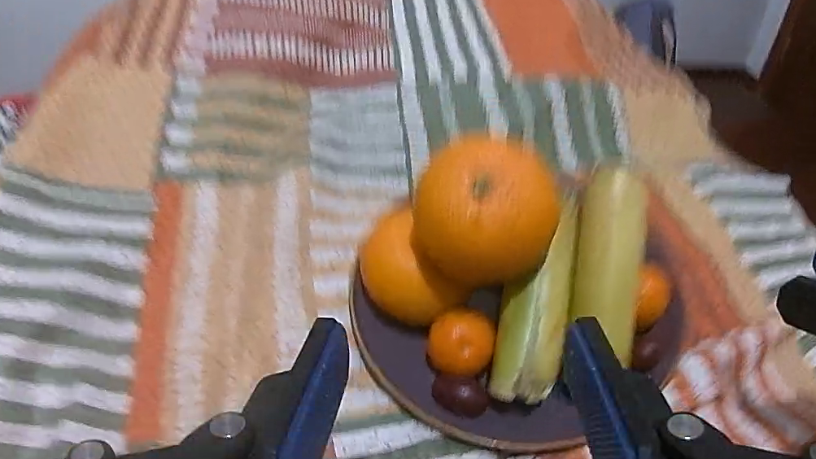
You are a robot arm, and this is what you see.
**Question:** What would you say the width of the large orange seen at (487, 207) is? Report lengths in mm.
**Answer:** Approximately 64 mm

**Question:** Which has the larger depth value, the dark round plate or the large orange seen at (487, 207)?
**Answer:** The dark round plate

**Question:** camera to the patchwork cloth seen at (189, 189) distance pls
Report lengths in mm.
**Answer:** Approximately 315 mm

